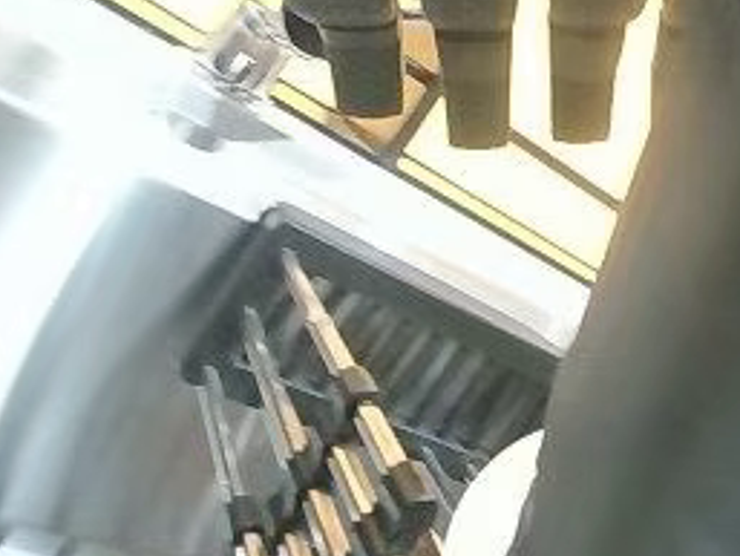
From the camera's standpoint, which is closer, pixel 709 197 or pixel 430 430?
pixel 709 197

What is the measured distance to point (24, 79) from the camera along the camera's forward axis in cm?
38.8

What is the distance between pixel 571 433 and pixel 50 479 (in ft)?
1.428

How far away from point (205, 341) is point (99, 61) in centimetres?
13.2

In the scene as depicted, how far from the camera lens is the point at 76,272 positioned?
428 millimetres

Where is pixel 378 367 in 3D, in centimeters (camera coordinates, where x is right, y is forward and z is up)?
(0.6, 47.0, -4.6)

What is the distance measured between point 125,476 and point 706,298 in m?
0.454

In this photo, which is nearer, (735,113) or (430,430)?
(735,113)

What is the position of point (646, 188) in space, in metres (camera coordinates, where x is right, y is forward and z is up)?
(0.020, 0.061, 0.006)

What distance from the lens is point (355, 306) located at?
0.454 meters

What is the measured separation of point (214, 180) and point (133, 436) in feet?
0.436

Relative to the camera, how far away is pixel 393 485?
280 millimetres

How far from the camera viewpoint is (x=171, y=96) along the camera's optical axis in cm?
40.6

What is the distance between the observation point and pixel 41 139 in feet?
1.309

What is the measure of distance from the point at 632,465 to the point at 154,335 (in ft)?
1.309

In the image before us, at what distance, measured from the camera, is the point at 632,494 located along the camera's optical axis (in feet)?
0.220

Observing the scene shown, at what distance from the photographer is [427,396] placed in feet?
1.587

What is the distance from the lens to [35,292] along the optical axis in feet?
1.405

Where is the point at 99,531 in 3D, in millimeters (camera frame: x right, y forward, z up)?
(-126, 492, -122)
